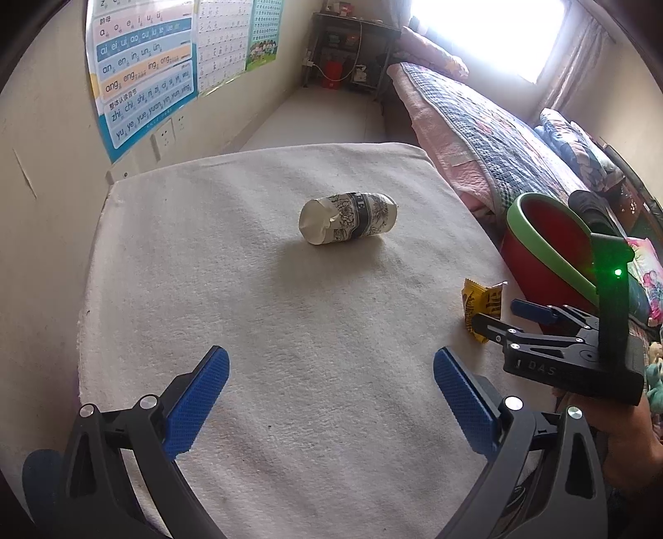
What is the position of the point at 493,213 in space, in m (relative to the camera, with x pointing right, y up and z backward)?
(0.281, 0.114, -0.367)

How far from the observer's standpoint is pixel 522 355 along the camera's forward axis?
12.8cm

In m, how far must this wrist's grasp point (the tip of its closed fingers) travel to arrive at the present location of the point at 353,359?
0.085

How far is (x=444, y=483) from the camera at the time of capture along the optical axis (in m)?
0.155

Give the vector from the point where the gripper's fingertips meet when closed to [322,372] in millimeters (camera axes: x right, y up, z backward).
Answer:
(-7, -40, -66)

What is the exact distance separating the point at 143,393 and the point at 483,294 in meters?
0.321

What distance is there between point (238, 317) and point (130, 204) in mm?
224

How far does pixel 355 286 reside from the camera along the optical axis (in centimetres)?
24.5

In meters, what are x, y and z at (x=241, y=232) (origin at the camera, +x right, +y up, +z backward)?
(-0.094, 0.049, -0.252)

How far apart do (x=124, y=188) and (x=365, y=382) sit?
38.8 centimetres

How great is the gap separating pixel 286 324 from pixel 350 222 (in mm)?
111

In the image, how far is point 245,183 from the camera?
292mm

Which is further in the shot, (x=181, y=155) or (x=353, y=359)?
(x=181, y=155)

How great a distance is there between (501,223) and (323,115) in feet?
4.800

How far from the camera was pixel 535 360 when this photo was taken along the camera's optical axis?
0.121 meters

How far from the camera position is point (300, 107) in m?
1.425

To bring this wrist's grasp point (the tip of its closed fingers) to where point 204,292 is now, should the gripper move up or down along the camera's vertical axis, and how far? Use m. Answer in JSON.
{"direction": "up", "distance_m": 0.022}

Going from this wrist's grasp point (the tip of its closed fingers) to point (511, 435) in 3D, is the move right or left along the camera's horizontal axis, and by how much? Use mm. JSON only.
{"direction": "right", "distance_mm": 51}

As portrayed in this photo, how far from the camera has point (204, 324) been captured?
0.196 meters

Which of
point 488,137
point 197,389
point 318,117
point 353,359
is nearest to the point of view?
point 197,389

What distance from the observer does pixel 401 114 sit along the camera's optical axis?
3.535ft

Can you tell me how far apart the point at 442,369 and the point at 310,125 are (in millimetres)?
1533

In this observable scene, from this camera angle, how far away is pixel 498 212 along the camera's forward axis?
14.03 inches

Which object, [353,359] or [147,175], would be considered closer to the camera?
[353,359]

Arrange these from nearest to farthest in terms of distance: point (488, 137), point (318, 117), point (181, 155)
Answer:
point (488, 137) → point (181, 155) → point (318, 117)

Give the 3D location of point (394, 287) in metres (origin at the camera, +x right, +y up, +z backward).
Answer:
(0.064, -0.008, -0.253)

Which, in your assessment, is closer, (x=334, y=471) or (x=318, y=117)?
(x=334, y=471)
